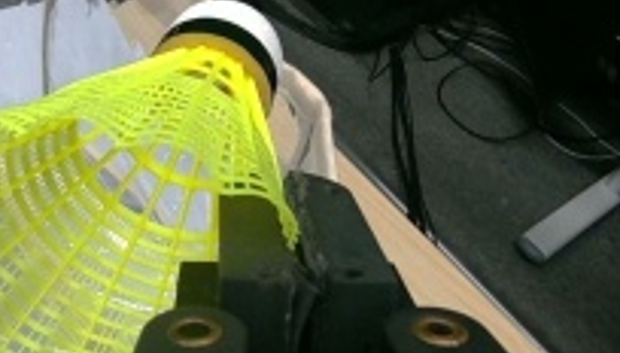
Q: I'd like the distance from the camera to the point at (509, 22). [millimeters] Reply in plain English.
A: The distance from the camera to the point at (509, 22) is 1904 millimeters.
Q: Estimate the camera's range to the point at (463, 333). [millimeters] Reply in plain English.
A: The estimated depth of the point at (463, 333) from the camera is 74 millimeters.
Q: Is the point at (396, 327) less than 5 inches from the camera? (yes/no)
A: Yes.
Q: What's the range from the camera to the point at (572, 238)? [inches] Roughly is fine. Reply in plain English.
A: From the lens, the point at (572, 238) is about 59 inches away.
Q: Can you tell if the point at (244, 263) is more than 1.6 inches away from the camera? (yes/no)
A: Yes.
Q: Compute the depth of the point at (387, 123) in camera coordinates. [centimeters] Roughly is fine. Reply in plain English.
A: In camera coordinates, the point at (387, 123) has a depth of 158 centimeters.
